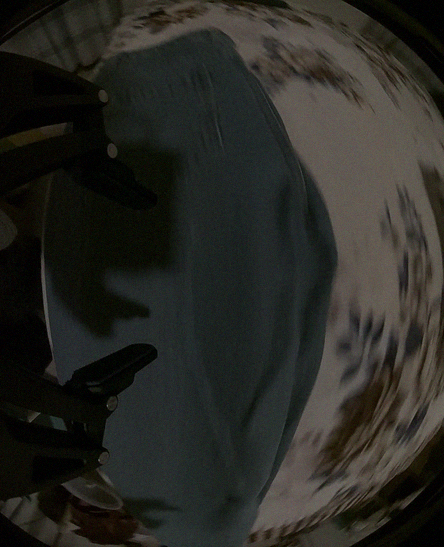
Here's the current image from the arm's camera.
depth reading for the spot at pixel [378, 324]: 9.3 inches
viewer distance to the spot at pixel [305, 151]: 8.2 inches
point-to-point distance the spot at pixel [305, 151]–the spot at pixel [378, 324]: 10.5 inches
